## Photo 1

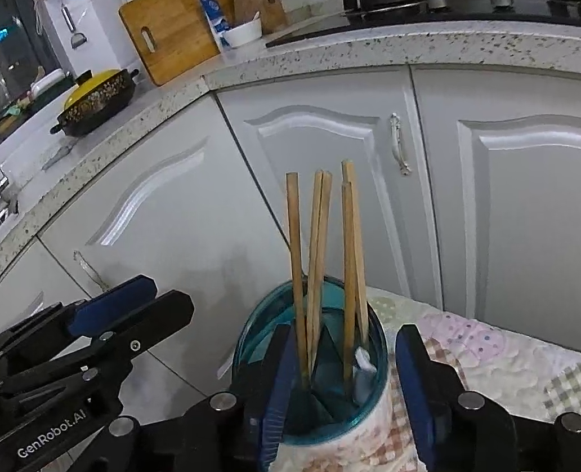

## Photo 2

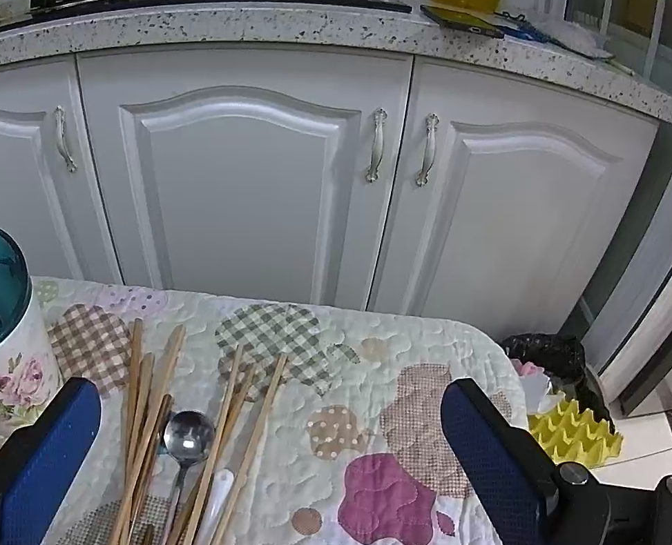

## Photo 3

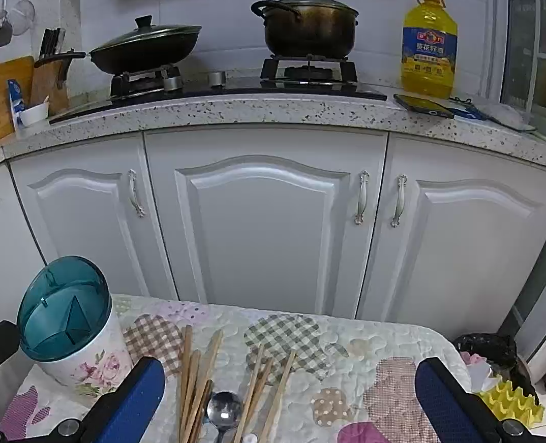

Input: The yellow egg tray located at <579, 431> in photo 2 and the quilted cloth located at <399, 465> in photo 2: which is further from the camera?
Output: The yellow egg tray
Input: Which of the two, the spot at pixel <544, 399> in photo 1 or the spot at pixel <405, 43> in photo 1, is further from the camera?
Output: The spot at pixel <405, 43> in photo 1
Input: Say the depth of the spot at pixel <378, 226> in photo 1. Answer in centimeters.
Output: Around 67.8 cm
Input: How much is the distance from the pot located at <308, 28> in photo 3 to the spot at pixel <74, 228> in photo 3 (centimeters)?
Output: Around 72.4 cm
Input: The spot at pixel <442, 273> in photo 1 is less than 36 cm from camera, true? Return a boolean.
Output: False
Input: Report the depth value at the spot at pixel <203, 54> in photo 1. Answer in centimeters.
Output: Around 91.4 cm
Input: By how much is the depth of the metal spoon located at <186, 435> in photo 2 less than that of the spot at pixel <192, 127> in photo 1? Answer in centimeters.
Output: 40.5 cm
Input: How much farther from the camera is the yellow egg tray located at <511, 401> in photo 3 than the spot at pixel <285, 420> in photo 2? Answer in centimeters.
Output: 10.2 cm
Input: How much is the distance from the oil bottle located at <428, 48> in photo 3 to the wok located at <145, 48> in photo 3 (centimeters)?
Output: Around 75.4 cm
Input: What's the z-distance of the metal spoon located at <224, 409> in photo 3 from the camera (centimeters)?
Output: Around 27.3 cm
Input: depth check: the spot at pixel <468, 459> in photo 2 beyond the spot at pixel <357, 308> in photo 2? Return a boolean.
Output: False
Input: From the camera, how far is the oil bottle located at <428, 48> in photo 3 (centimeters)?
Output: Around 72.1 cm
